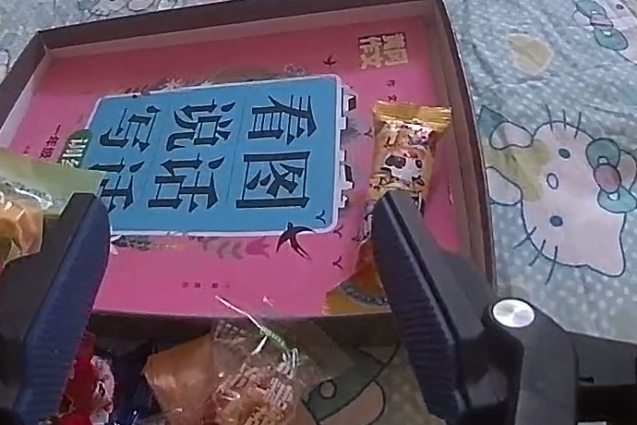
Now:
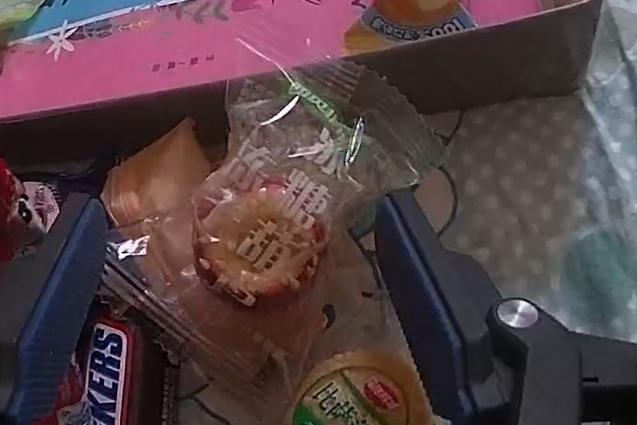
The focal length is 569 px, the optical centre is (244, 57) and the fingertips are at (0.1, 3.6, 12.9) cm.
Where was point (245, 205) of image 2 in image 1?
[247, 398]
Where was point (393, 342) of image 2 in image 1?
out of view
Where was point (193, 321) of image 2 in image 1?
out of view
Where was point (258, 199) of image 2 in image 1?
[255, 394]
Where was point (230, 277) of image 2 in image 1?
out of view
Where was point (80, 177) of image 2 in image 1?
[125, 355]
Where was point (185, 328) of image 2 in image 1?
out of view
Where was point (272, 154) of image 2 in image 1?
[261, 371]
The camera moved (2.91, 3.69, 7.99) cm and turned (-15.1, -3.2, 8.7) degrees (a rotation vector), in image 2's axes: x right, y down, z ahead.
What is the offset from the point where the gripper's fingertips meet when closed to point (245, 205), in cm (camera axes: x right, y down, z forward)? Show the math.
Match in image 1: (247, 398)
Lens distortion: too large to triangulate
Estimated depth ≈ 12.2 cm
Right of the camera = (x − centre x) × depth ÷ focal length = (245 − 244) × 12.2 ÷ 569 = 0.0 cm
Down from the camera = (y − centre y) × depth ÷ focal length = (205 − 57) × 12.2 ÷ 569 = 3.2 cm
Offset = (right, down, depth) − fingertips = (0.0, 3.2, 12.2) − (0.1, 3.6, 12.9) = (-0.1, -0.4, -0.7) cm
Between the fingers? yes
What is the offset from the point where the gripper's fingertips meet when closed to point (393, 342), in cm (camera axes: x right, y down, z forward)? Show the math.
Match in image 1: out of view, so can't triangulate
Estimated depth ≈ 12.5 cm
Right of the camera ≈ 3.7 cm
Down from the camera ≈ 7.1 cm
Offset = (right, down, depth) − fingertips = (3.7, 7.1, 12.5) − (0.1, 3.6, 12.9) = (3.6, 3.5, -0.4) cm
Between the fingers? no
